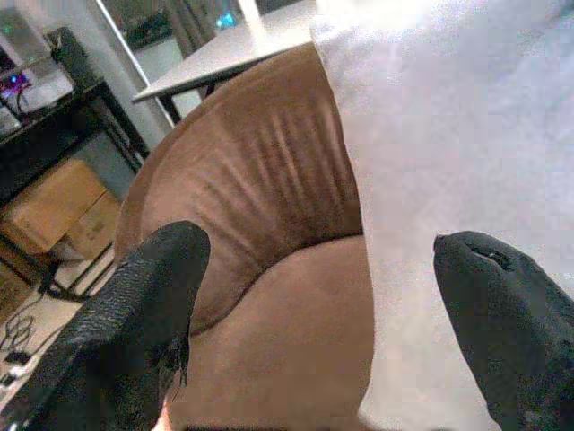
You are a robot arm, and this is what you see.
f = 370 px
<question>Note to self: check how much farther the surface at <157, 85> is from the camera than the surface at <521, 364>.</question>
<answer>approx. 94.9 centimeters</answer>
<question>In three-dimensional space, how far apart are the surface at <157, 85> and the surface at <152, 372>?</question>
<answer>approx. 108.2 centimeters</answer>
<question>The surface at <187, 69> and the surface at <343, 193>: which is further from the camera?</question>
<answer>the surface at <187, 69></answer>
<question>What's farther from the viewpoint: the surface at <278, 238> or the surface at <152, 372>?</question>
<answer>the surface at <278, 238></answer>
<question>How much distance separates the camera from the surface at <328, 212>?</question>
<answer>approx. 73.4 centimeters</answer>
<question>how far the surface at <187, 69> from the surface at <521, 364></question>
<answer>approx. 112.8 centimeters</answer>
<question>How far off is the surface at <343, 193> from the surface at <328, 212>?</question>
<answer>approx. 5.1 centimeters</answer>
